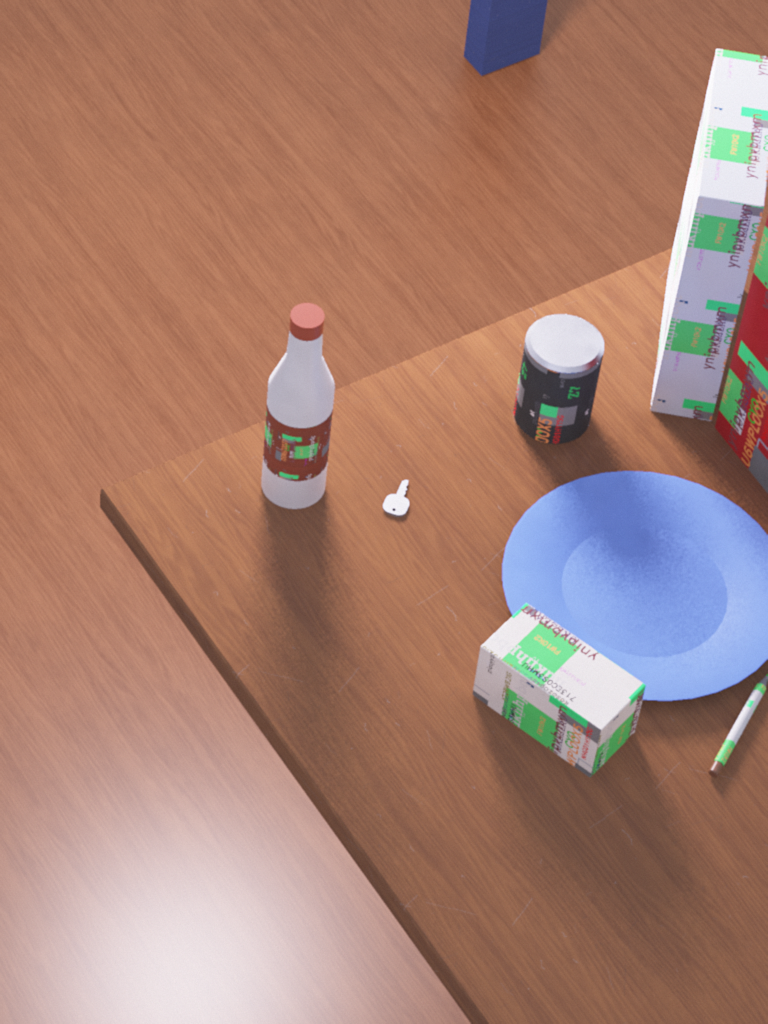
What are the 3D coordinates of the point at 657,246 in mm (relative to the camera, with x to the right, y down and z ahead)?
(396, -385, 4323)

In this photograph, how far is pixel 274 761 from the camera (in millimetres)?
3702

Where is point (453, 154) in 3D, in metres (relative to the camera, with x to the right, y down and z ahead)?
(0.103, -0.529, 4.412)

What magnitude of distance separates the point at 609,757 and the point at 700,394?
16.41 inches

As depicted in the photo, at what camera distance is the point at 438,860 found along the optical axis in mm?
2539

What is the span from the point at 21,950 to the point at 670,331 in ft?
3.956

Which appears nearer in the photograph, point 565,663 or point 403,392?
point 565,663

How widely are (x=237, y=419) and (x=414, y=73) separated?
2.469ft

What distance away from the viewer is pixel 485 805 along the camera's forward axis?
2579mm

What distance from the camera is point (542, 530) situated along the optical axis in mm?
2762

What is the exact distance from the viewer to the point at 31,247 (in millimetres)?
4226

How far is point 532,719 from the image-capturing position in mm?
2610

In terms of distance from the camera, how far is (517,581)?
2720mm

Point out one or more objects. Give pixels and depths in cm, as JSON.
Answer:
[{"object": "bottle", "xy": [299, 416], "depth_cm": 267.1}, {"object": "key", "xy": [397, 502], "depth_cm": 278.1}]

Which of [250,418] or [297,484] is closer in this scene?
[297,484]

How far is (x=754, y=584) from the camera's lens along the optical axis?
8.999ft

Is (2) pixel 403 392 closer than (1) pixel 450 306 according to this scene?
Yes

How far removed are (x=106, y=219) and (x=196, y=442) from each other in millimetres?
436
